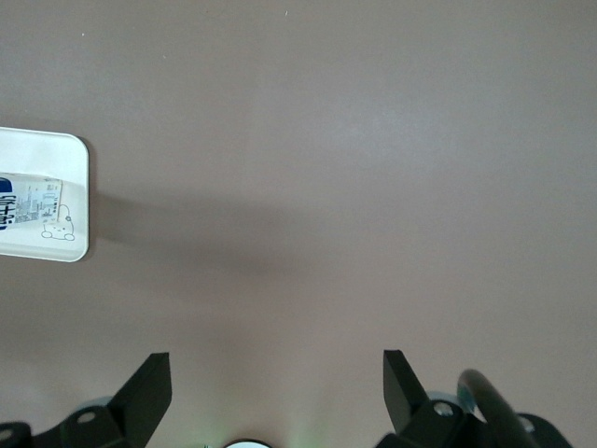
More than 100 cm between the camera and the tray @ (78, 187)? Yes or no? No
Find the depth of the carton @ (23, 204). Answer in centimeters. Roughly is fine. Somewhere near 54 cm.
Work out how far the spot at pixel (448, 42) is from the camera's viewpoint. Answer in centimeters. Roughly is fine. 55 cm from the camera.
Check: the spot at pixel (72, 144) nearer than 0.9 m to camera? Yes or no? Yes
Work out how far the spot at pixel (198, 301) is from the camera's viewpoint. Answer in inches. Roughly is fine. It's about 25 in away.
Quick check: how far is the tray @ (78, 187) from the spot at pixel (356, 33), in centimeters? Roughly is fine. Around 52 cm, point to point.
